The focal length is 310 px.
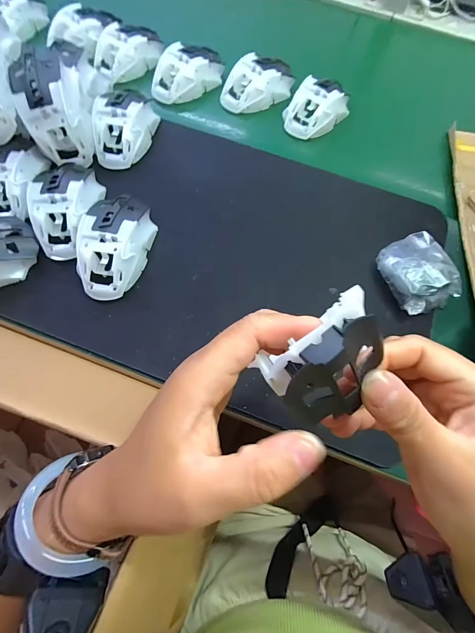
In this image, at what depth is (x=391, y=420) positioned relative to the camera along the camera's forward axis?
14.3 centimetres

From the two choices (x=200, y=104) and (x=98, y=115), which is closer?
(x=98, y=115)

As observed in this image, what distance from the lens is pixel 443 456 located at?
132mm

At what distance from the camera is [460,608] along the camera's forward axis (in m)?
0.21

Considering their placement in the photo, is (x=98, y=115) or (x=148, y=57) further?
(x=148, y=57)

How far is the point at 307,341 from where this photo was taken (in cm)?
13.2

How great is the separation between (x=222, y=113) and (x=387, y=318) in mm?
343

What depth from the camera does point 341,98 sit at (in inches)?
16.06

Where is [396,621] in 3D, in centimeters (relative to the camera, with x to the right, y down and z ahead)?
(15.6, 30.0, 30.3)

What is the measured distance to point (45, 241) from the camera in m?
0.32

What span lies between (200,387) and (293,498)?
403 mm

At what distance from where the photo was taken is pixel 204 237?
0.35 m

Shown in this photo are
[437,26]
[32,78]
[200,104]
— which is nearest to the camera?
[32,78]

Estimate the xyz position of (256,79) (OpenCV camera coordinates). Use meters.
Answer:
(0.025, -0.314, 0.411)

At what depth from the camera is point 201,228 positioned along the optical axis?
0.35 metres

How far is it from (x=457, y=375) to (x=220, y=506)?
0.13 metres

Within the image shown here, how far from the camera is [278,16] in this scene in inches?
24.44

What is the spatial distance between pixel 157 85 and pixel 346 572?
622 mm

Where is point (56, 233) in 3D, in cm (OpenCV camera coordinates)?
(-18.9, -8.6, 32.2)

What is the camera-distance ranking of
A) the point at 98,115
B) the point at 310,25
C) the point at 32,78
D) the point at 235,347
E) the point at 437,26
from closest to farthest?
the point at 235,347 < the point at 32,78 < the point at 98,115 < the point at 437,26 < the point at 310,25

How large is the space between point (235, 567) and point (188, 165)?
0.47 meters

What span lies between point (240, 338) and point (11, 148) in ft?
1.21

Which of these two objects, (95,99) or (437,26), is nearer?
(95,99)
